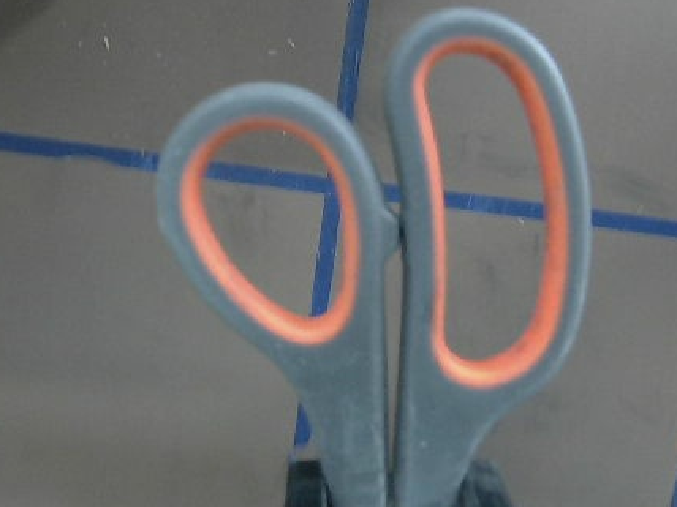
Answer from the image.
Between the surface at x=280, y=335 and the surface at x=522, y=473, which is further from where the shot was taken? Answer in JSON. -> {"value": "surface at x=522, y=473"}
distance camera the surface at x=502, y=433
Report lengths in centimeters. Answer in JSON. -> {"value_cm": 44.4}
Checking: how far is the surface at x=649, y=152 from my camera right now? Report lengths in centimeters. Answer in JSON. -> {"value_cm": 42.2}
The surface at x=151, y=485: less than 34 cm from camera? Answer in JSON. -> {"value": false}
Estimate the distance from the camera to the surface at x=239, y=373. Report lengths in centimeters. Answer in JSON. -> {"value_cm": 42.6}
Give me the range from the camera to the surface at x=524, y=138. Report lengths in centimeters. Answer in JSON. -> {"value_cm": 41.5}
